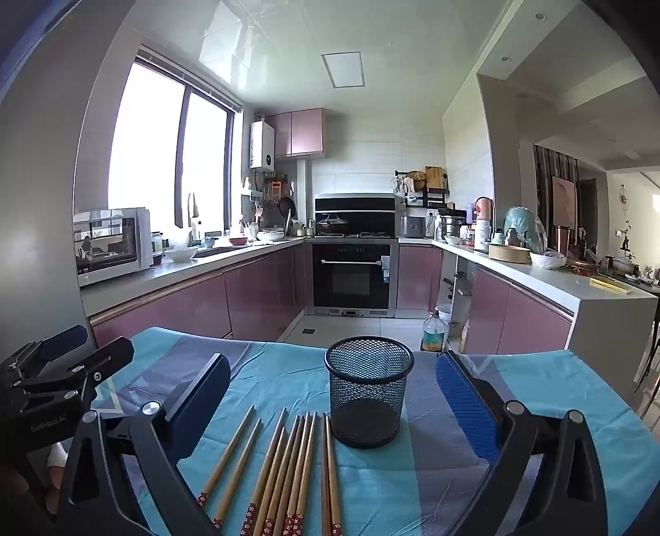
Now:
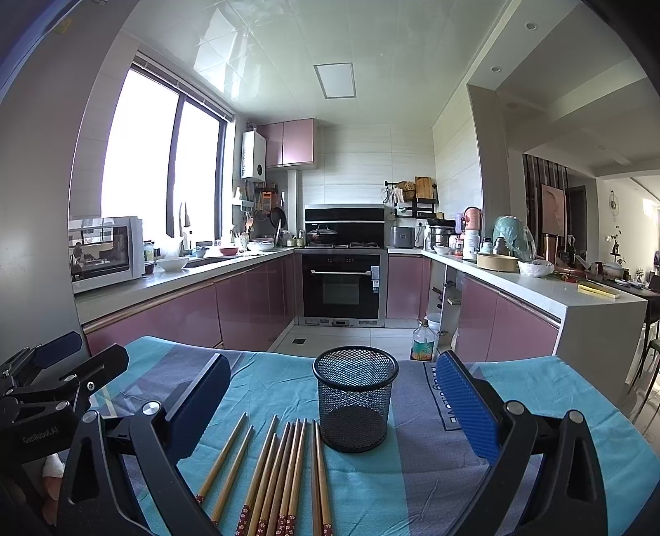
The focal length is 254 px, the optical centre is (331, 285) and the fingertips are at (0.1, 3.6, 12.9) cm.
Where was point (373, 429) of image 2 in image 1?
[386, 424]
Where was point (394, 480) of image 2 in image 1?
[408, 478]
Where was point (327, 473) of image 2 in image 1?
[337, 470]
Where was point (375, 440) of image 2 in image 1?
[388, 435]
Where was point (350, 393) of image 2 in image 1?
[362, 386]
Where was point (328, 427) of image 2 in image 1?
[339, 421]
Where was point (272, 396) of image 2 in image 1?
[281, 389]
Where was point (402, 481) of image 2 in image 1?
[416, 479]
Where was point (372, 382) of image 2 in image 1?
[385, 374]
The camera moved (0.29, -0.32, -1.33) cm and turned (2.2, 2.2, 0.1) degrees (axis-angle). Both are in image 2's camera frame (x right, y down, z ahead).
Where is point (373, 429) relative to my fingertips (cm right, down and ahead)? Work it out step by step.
Match in image 1: (386, 424)
Lens distortion: too large to triangulate
Depth by eye ≈ 23.6 cm
Right of the camera ≈ 4.5 cm
Down from the camera ≈ 15.3 cm
Offset = (right, down, depth) − fingertips = (4.5, 15.3, 23.6) − (0.1, 3.6, 12.9) = (4.4, 11.7, 10.7) cm
Would the fingertips close on that exact spot? no
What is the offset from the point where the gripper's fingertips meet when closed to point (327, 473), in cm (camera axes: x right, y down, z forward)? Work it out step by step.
Match in image 1: (337, 470)
Lens distortion: too large to triangulate
Depth by eye ≈ 20.5 cm
Right of the camera ≈ -0.5 cm
Down from the camera ≈ 19.0 cm
Offset = (right, down, depth) − fingertips = (-0.5, 19.0, 20.5) − (0.1, 3.6, 12.9) = (-0.6, 15.4, 7.6) cm
Would the fingertips close on that exact spot? no
